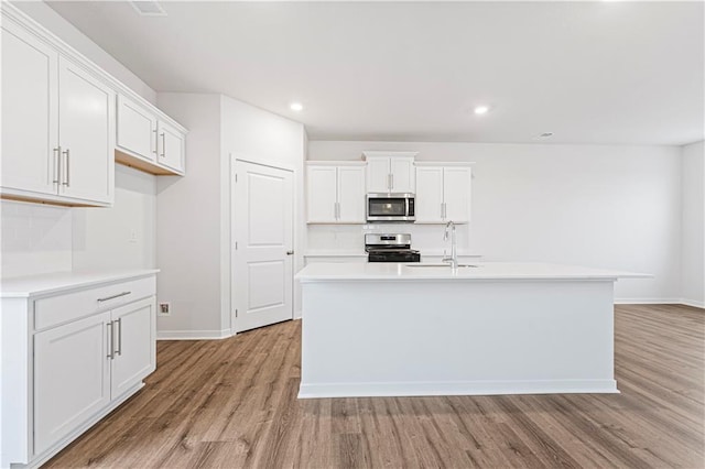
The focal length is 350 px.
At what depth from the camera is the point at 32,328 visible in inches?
62.6

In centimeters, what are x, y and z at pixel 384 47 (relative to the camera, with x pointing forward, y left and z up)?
(280, -26, 149)

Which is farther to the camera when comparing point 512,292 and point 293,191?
point 293,191

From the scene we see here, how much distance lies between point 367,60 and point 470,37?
0.84 metres

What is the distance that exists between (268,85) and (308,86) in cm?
41

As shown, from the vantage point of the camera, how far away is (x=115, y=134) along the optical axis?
2.58m

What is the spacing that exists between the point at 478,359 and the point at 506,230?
3686 millimetres

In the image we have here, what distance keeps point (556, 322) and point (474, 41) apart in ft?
7.17

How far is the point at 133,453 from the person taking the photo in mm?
1808

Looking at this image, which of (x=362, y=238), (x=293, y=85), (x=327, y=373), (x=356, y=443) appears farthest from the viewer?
(x=362, y=238)

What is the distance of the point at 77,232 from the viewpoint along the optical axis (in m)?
2.63

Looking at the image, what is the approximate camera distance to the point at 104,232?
2953 mm

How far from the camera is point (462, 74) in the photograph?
326cm

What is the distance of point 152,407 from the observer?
2.28 m

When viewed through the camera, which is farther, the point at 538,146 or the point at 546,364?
the point at 538,146

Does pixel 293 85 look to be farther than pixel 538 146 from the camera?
No

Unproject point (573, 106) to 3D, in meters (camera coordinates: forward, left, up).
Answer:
(4.04, -2.53, 1.47)

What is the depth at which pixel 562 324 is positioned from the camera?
8.29 feet

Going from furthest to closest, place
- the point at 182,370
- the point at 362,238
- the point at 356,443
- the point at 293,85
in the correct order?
the point at 362,238 → the point at 293,85 → the point at 182,370 → the point at 356,443

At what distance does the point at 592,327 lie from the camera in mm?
2535

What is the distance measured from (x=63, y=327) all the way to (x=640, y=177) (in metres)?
7.50

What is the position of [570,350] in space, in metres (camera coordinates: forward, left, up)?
(2.53, -1.56, -0.83)

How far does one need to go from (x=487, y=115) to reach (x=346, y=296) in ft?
10.5
